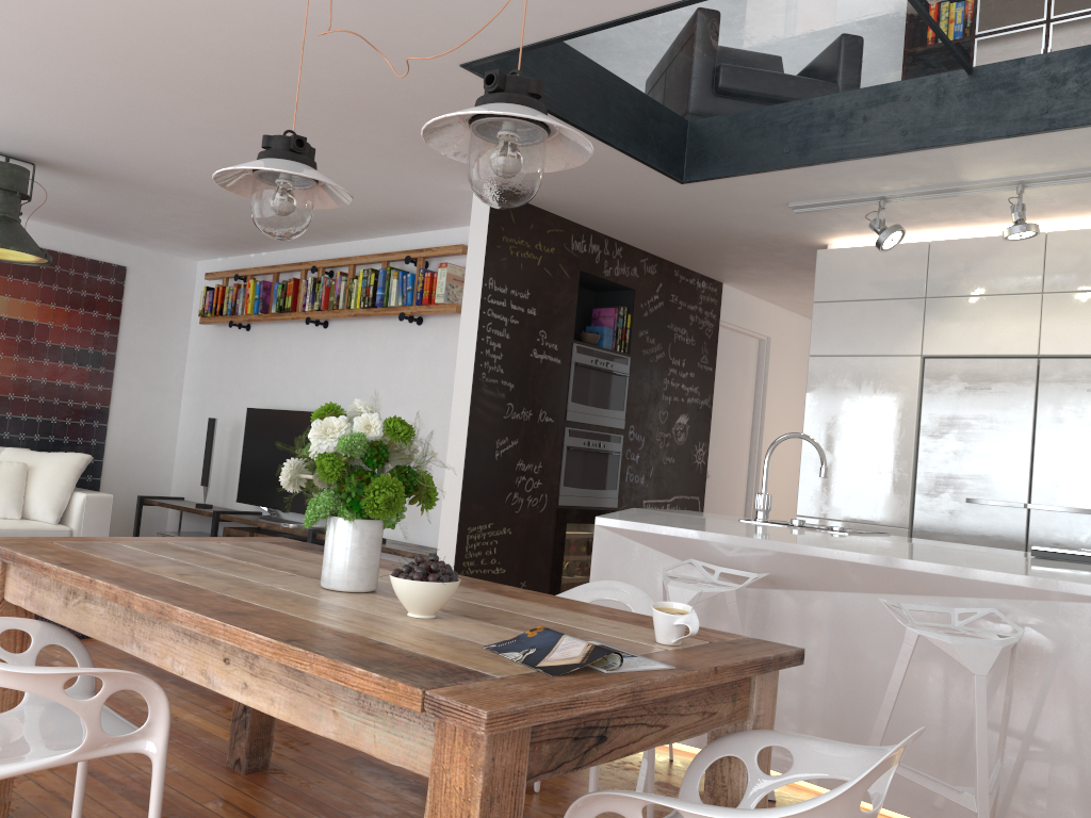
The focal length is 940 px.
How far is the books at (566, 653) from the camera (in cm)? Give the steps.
Endpoints: (485, 647), (669, 666)
Real size: about 32.6 cm
Size in pixels = sqrt((669 - 485)^2 + (666 - 647)^2) = 185 px
Distance = focal length * real size / size in pixels = 940 * 32.6 / 185 = 165.6 cm
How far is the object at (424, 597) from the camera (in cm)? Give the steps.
Endpoints: (389, 578), (459, 584)
Real size: about 14.3 cm
Size in pixels = sqrt((459 - 389)^2 + (584 - 578)^2) = 70 px
Distance = focal length * real size / size in pixels = 940 * 14.3 / 70 = 192.0 cm
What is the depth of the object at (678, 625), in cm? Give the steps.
Endpoints: (653, 623), (699, 623)
Real size: about 9.2 cm
Size in pixels = 699 - 653 = 46 px
Distance = focal length * real size / size in pixels = 940 * 9.2 / 46 = 188.0 cm
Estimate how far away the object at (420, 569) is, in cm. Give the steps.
Endpoints: (392, 570), (458, 574)
Real size: about 13.6 cm
Size in pixels = sqrt((458 - 392)^2 + (574 - 570)^2) = 66 px
Distance = focal length * real size / size in pixels = 940 * 13.6 / 66 = 193.7 cm
